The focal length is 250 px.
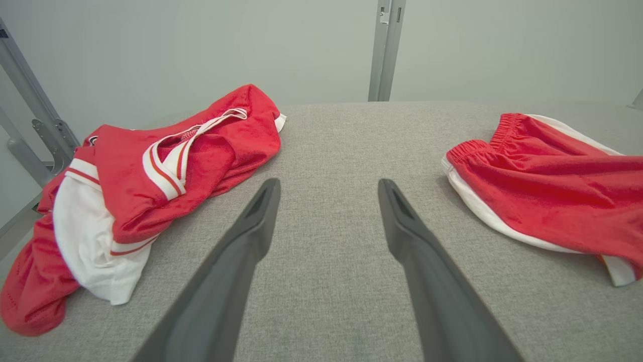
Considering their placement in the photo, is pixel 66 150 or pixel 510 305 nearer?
pixel 510 305

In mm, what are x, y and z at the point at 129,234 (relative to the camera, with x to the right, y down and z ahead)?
(-139, 44, 175)

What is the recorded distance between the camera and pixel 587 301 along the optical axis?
17.9 cm

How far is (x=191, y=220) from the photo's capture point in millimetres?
236

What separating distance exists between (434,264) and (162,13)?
0.811 m

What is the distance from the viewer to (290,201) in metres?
0.251

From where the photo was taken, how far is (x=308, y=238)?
22.0 cm

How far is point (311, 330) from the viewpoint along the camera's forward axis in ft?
0.557

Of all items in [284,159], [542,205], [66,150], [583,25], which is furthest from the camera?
[66,150]

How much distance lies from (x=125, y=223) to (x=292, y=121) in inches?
10.44

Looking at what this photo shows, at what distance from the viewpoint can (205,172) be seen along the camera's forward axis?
248mm

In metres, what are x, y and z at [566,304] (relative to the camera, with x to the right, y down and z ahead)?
(0.188, 0.101, 0.178)

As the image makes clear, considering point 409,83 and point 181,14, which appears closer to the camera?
point 181,14

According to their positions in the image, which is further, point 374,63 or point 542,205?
point 374,63

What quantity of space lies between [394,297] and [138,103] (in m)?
0.881

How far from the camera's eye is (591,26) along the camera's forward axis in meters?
0.675

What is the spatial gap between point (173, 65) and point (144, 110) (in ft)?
0.618

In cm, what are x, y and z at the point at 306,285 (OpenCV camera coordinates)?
(-1.1, 8.7, 19.0)

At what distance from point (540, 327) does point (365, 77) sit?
0.700 metres

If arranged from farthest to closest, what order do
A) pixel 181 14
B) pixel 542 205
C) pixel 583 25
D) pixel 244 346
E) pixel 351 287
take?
pixel 583 25
pixel 181 14
pixel 542 205
pixel 351 287
pixel 244 346

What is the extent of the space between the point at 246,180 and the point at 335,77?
21.96 inches

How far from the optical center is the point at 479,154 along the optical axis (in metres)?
0.231

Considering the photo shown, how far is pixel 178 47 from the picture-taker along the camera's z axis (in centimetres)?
65.4
